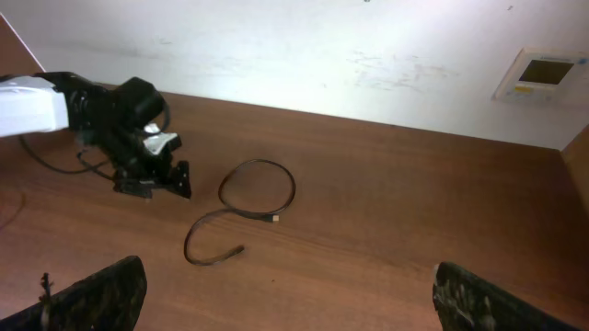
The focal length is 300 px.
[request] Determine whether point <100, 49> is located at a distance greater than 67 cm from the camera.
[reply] Yes
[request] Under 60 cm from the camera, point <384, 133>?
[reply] No
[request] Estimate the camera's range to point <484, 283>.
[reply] Point <484, 283> sits about 7.6 cm away.
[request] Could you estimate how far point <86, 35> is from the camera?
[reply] About 86.5 cm from the camera.
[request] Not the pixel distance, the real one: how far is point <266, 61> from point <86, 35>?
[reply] Best guess: 54.9 cm.
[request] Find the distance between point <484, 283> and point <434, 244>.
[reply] Looks like 62.0 cm.
